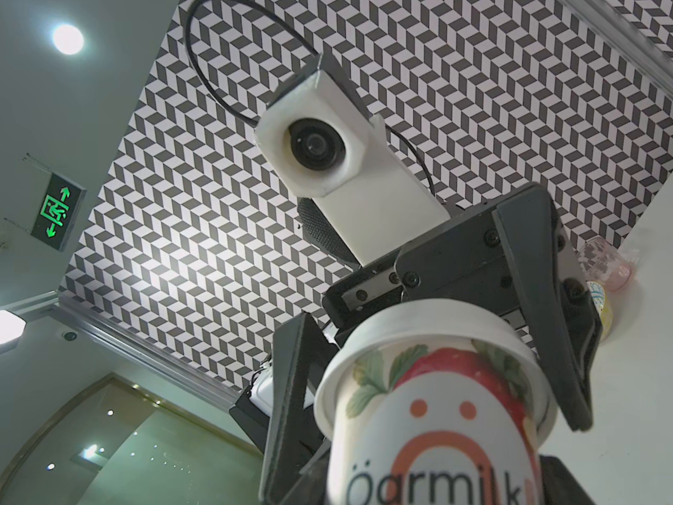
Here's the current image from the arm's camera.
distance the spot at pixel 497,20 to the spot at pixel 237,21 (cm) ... 47
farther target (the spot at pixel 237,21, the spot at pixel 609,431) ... spot at pixel 237,21
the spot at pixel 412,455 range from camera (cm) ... 6
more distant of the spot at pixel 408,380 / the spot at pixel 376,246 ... spot at pixel 376,246
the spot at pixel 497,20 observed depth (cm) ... 61
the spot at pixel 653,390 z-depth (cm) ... 37
